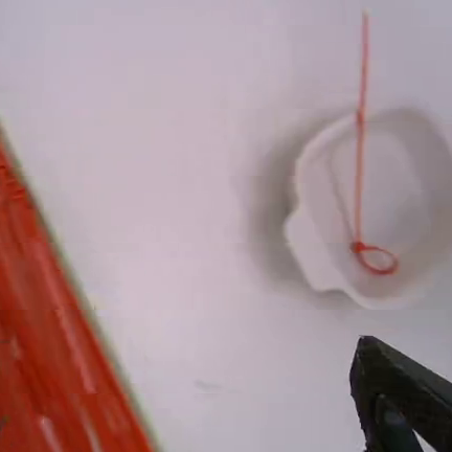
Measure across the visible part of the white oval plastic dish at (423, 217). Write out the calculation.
Physical span ≈ 15.1 cm
Opposite edges: (339, 121), (416, 298)
Apparent span = √((416 − 339)² + (298 − 121)²) = 193 px
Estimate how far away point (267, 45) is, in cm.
36.7
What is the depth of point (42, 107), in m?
0.276
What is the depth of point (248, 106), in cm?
34.3
